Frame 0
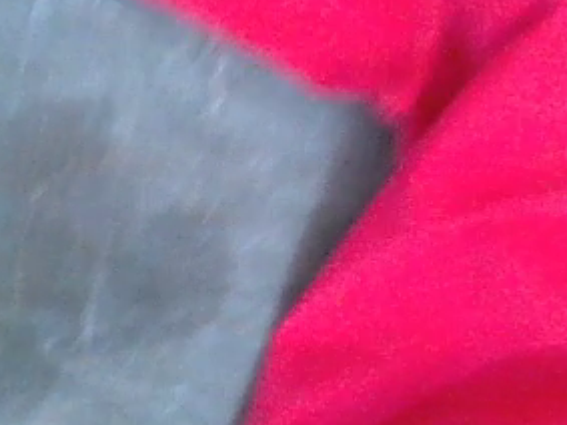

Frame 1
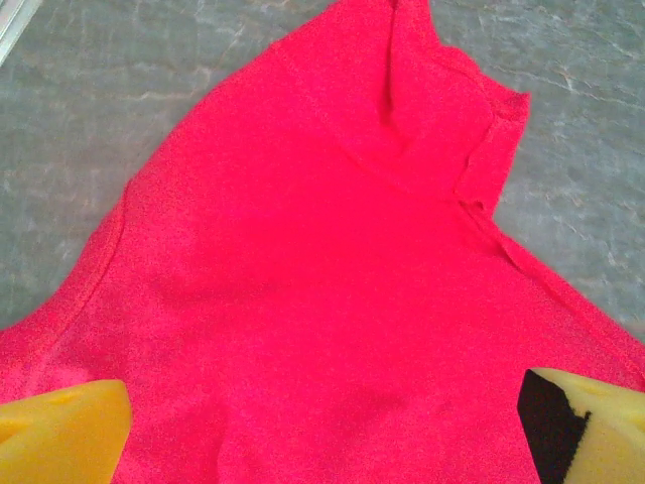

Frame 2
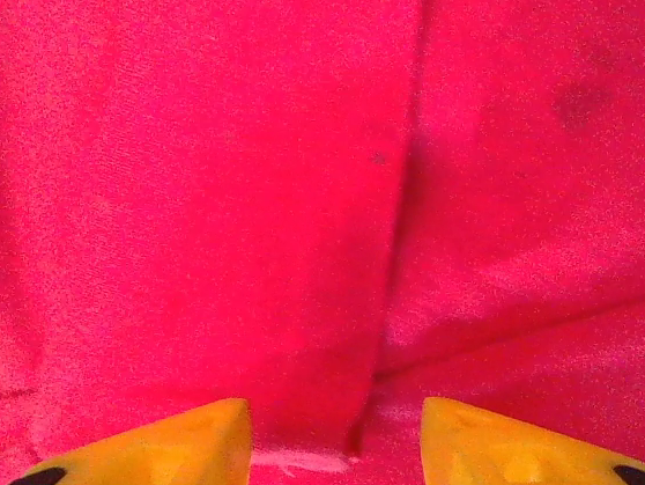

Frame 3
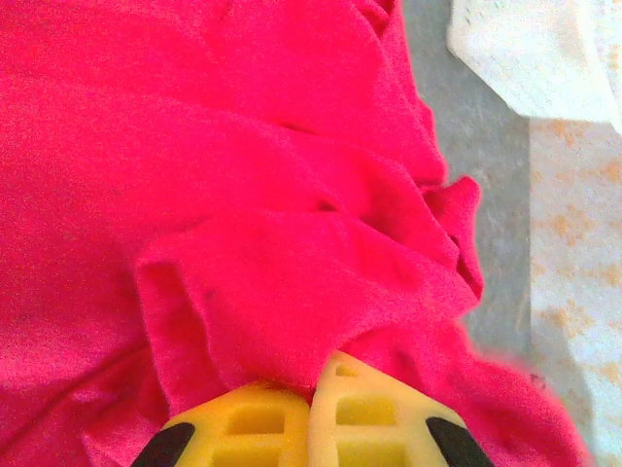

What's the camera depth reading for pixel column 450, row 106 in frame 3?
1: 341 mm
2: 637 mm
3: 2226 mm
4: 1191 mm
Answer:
1
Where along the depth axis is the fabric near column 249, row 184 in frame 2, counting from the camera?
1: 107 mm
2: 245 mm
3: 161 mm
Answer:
1
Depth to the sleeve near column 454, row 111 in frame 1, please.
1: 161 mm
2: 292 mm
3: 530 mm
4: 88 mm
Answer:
2
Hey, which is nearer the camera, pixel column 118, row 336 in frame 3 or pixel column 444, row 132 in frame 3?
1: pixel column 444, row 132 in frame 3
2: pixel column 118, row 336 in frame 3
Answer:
2
